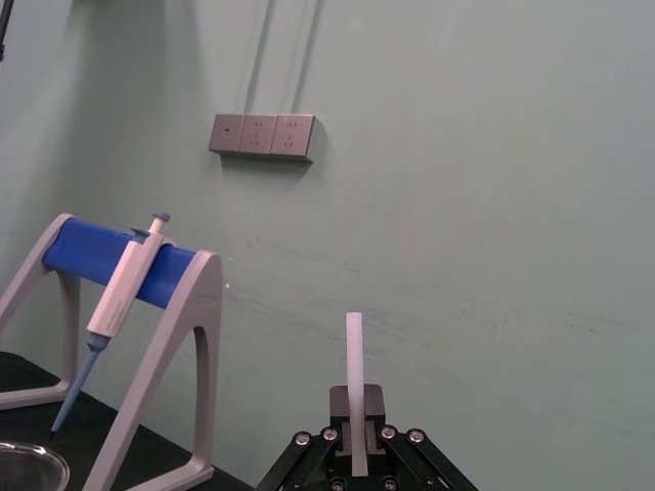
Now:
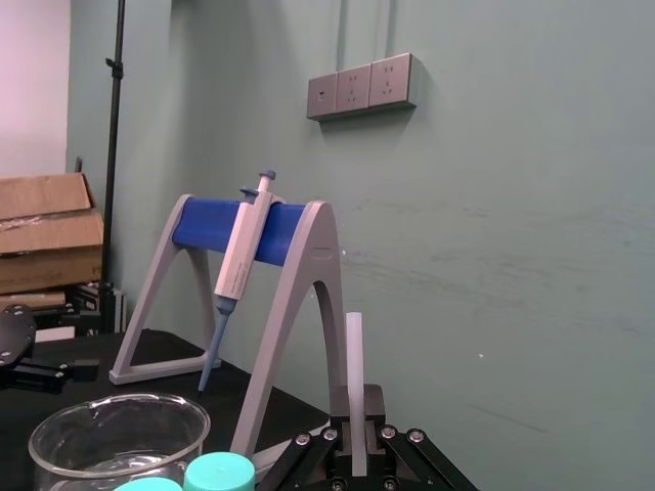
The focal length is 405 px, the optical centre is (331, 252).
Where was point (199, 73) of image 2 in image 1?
[97, 74]
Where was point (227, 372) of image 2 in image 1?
[83, 405]
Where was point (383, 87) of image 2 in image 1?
[285, 139]
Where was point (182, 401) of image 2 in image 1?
[42, 451]
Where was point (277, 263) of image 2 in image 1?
[160, 305]
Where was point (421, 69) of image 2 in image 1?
[321, 130]
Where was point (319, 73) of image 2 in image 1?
[227, 109]
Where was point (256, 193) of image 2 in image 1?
[147, 234]
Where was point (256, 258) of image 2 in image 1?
[137, 296]
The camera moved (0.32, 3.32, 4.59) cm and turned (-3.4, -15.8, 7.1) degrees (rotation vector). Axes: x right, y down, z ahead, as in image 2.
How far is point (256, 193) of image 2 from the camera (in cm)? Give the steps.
In image 1: (147, 234)
Lens distortion: small
Without the rotation = (147, 234) rotated by (3.4, 15.8, -7.1) degrees = (267, 227)
Shift in y = 227 - 193 = 34 px
Pixels from centre = 227 - 252 = -25 px
Depth = (focal length × move down - pixels from centre × move ahead) / shift = (405 × 3.32 - (-25) × 4.59) / 34 = (1344.6 - (-114.75)) / 34 = 1459.35 / 34 = 42.9 cm
